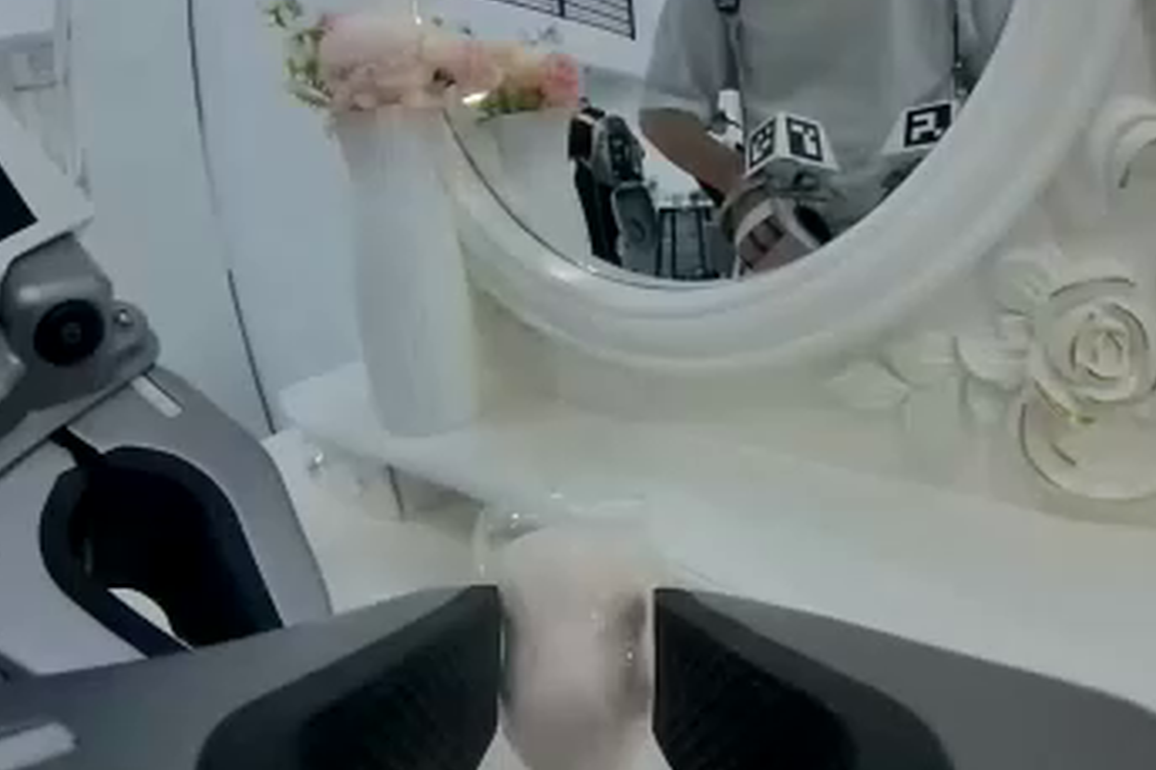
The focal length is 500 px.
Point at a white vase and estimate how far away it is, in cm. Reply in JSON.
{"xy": [411, 297], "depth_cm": 35.6}
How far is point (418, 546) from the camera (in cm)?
38.8
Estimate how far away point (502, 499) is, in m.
0.30
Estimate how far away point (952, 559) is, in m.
0.20
